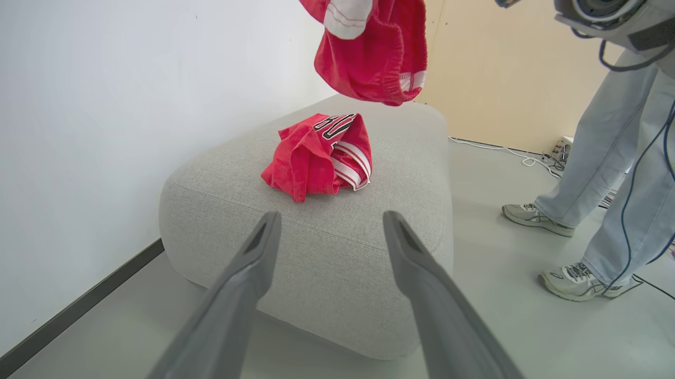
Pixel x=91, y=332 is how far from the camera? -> It's roughly 0.489 m from the lens.
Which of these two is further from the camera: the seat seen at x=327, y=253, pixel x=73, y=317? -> Pixel x=73, y=317.
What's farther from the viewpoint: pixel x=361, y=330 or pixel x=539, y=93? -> Pixel x=539, y=93 is further away.
